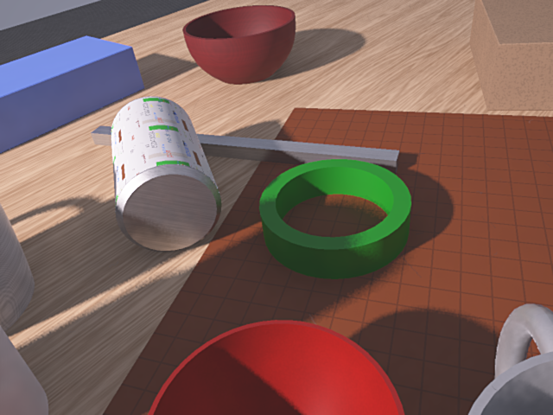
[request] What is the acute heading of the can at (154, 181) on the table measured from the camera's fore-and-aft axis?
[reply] 13 deg
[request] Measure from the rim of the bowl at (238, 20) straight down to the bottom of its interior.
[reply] 6 cm
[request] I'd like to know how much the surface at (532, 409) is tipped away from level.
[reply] 88 deg
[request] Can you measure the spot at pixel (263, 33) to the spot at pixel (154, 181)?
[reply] 27 cm
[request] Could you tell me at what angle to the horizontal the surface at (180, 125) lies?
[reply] 41 deg
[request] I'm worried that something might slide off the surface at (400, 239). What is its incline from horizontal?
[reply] 90 deg
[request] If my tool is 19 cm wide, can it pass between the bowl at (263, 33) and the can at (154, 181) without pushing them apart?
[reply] No
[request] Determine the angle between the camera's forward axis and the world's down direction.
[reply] 53 deg
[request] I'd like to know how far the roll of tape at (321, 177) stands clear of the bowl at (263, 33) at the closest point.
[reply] 20 cm
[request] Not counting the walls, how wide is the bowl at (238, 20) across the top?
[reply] 12 cm
